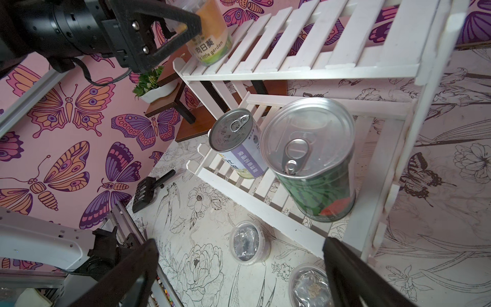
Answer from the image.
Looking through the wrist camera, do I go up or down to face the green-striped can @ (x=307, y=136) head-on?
Up
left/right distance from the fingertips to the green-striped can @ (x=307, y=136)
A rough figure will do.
Right 2 inches
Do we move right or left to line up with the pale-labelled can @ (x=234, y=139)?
Left
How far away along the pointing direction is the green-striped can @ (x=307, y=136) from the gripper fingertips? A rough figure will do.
~3 inches
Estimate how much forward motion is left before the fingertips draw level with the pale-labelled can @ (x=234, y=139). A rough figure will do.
~6 inches
